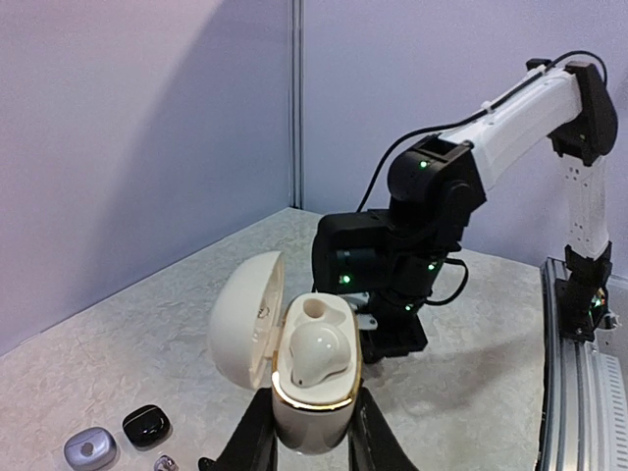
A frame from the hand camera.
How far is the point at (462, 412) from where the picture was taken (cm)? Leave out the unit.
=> 33.3
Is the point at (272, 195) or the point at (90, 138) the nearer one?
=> point at (90, 138)
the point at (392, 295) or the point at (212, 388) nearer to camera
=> point at (392, 295)
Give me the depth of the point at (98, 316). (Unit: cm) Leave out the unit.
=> 48.5
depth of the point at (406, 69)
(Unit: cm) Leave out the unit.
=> 73.2
